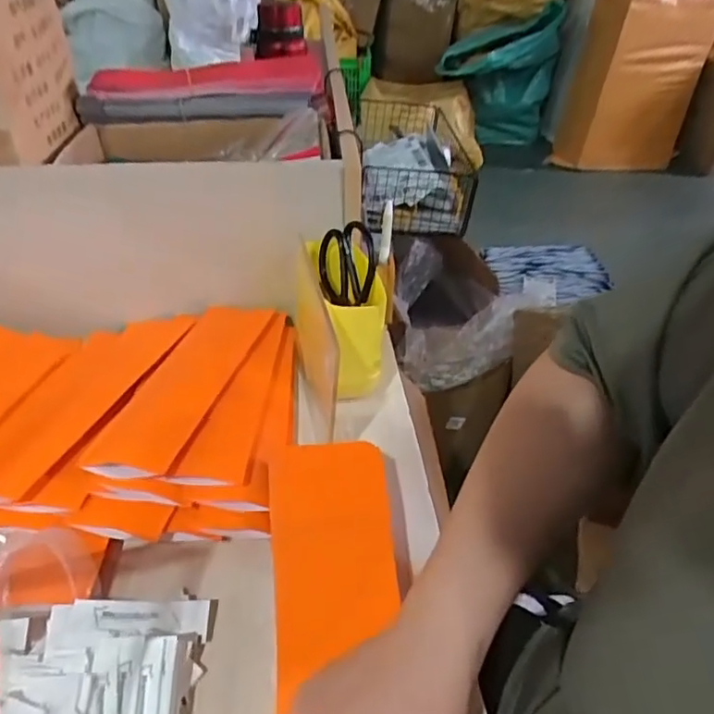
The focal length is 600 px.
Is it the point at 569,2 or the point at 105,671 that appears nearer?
the point at 105,671

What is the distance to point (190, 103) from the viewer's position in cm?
74.9

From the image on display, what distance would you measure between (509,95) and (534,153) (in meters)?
0.322

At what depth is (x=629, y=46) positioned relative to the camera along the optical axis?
2172 millimetres

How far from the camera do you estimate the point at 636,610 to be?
256 millimetres

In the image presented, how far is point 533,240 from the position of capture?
7.513 ft

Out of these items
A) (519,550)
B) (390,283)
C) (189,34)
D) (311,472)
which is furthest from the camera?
(189,34)

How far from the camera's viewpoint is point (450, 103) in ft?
7.905

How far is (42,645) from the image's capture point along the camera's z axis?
404mm

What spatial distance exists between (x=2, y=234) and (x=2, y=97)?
0.434ft

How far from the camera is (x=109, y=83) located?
2.431ft

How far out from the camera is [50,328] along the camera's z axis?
2.312ft

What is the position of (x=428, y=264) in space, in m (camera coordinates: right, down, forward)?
(0.157, -0.204, 1.312)

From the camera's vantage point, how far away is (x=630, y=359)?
333 millimetres

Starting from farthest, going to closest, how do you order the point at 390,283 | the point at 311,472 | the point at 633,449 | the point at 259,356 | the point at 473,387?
the point at 473,387, the point at 390,283, the point at 259,356, the point at 311,472, the point at 633,449

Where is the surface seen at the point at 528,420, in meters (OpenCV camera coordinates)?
(0.104, 0.038, 0.361)

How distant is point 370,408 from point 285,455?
0.166m

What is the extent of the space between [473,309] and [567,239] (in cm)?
123.5

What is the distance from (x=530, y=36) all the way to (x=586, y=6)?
0.231 metres

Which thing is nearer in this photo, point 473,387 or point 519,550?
point 519,550

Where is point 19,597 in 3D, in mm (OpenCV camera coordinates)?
(-239, 171, 424)

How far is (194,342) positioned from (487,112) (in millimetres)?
2230

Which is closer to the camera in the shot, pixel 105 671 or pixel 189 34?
pixel 105 671
